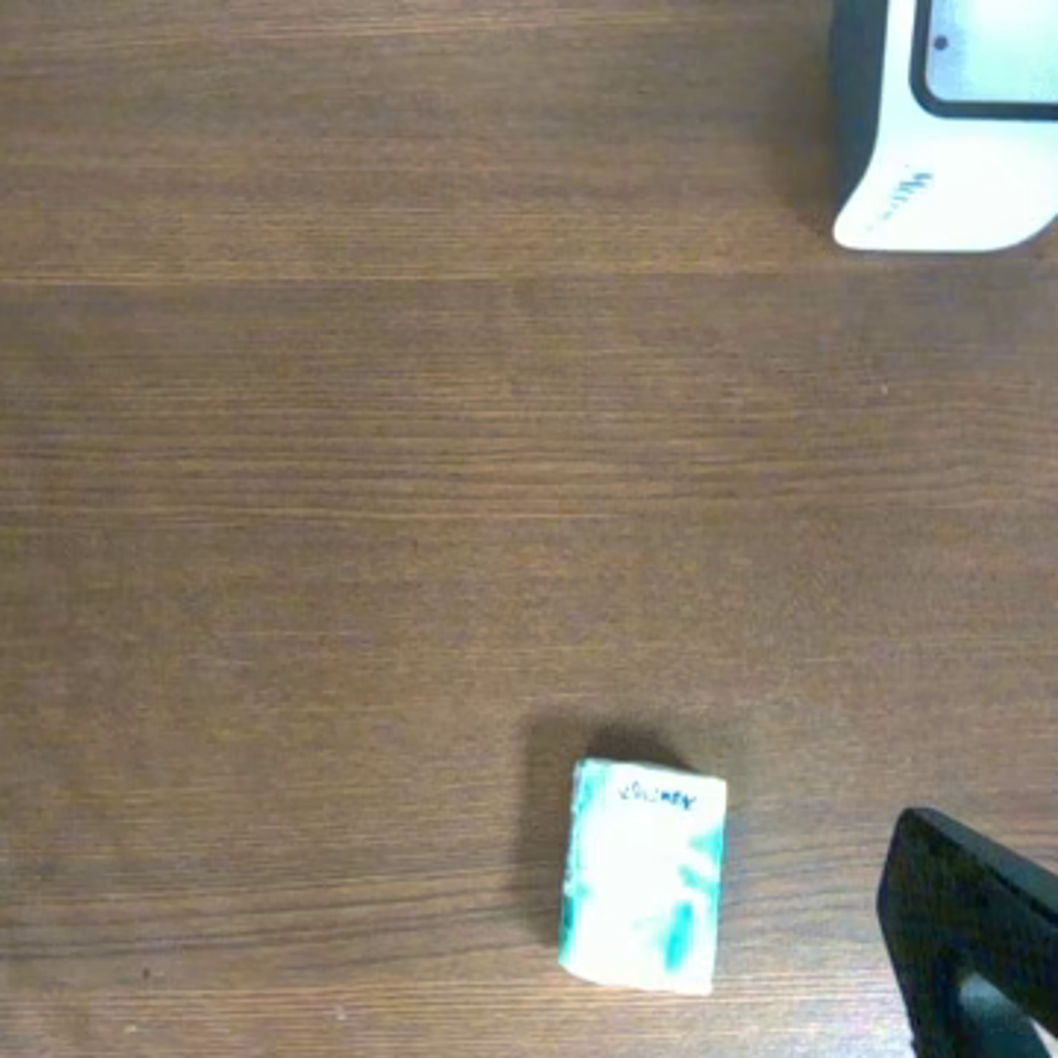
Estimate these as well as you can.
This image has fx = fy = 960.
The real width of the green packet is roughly 0.053 metres.
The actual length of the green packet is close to 0.076 metres.
